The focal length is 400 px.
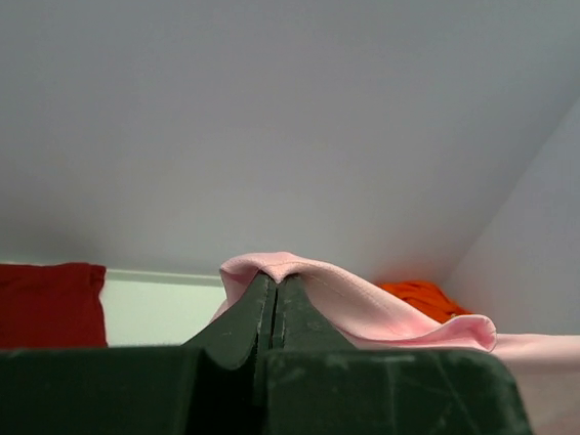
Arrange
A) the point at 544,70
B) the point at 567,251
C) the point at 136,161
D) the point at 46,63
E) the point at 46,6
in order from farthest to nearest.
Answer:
the point at 567,251
the point at 544,70
the point at 136,161
the point at 46,63
the point at 46,6

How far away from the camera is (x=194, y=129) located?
71.3 cm

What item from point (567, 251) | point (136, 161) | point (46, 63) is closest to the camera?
point (46, 63)

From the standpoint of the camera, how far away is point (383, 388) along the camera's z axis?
31 mm

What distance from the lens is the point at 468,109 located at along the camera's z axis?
823 mm

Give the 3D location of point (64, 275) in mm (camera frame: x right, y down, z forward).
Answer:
(-414, 107, 734)

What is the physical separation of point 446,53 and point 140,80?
538mm

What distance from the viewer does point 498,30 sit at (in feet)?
2.40

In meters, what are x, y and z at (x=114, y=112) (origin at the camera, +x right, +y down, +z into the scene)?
(-0.287, -0.172, 0.663)

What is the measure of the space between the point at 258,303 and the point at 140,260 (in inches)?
32.19

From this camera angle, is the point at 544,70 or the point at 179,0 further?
the point at 544,70

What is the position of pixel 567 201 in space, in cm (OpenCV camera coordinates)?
(62.2, -3.7, 88.0)

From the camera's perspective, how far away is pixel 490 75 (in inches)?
30.99

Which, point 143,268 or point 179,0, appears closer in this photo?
point 179,0

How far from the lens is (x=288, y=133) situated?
2.498 feet

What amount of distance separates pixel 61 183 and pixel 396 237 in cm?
74.1

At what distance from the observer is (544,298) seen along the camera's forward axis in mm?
899

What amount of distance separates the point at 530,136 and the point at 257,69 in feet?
2.15

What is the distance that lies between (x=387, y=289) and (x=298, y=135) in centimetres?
52.0

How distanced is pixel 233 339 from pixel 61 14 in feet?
2.13

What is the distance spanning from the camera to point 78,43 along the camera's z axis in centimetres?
59.1

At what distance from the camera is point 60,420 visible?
0.100 ft
